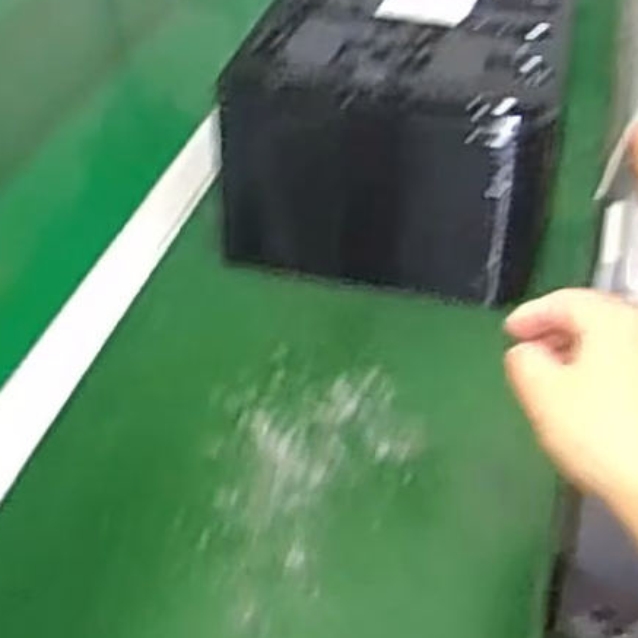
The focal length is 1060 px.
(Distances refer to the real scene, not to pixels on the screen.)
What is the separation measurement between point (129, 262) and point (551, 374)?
1.310 feet

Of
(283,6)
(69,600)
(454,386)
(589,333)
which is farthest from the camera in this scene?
(283,6)

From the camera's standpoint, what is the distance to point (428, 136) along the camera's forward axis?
0.662 m

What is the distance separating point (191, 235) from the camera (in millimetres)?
765

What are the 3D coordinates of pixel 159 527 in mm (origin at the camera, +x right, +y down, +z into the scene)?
(-85, 111, 566)

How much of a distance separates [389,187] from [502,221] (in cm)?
7.6

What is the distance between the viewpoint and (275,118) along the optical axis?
2.319 ft

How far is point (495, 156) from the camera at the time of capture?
657 mm

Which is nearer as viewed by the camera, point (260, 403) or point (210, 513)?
point (210, 513)

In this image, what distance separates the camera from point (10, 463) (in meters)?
0.604

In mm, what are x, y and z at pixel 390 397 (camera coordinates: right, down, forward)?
(43, 47, 638)

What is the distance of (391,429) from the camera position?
0.619 m

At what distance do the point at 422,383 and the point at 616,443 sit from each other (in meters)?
0.242

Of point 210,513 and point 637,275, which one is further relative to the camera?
point 637,275

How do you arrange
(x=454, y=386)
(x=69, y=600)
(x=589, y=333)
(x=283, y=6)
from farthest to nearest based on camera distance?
(x=283, y=6) > (x=454, y=386) > (x=69, y=600) > (x=589, y=333)

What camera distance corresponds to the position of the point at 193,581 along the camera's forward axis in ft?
1.772

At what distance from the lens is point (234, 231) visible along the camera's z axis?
739mm

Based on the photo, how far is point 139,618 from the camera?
0.522 meters

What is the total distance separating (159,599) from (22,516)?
3.81 inches

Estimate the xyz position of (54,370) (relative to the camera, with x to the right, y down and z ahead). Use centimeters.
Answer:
(-16.6, 3.2, 66.4)

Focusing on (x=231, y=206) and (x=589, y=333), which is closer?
(x=589, y=333)

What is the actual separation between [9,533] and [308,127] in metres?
0.319

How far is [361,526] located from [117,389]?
180 mm
